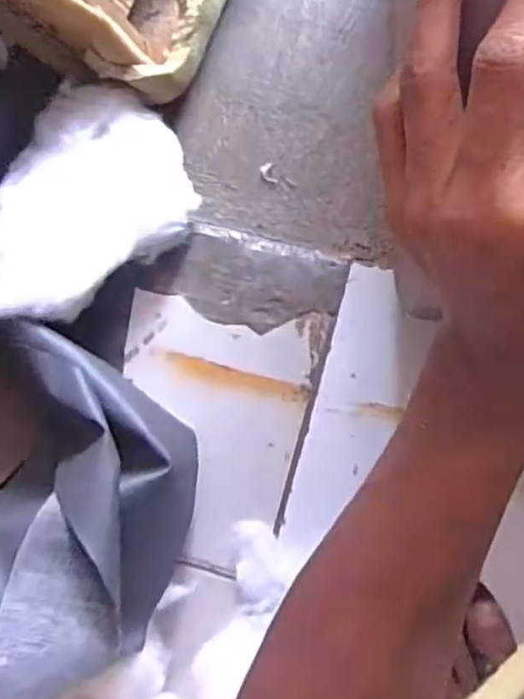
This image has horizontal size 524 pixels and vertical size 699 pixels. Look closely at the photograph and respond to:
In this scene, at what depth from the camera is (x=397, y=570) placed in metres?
0.27

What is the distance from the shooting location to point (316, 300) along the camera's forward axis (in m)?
0.65

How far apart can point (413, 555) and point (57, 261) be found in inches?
17.72

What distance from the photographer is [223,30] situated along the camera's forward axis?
0.71m

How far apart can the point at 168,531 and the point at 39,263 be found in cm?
25.2

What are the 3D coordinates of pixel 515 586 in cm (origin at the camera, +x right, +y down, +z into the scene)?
(22.1, 19.2, 61.0)

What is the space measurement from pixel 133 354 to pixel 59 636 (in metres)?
0.24

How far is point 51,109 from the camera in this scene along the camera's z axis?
0.64 meters

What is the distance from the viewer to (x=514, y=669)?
0.48 m

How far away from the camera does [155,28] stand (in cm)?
69.1

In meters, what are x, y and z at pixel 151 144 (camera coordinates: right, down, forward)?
(-0.110, -0.212, 0.653)

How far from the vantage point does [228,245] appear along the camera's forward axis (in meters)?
0.67

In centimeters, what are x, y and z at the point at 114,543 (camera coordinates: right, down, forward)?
(-10.0, 12.6, 51.7)

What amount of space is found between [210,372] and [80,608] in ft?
0.70

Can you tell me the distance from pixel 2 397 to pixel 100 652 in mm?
273

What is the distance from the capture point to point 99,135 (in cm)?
63.0

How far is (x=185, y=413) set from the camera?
2.065ft

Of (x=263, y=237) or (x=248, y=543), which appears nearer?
(x=248, y=543)

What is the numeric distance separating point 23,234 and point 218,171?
0.661 feet
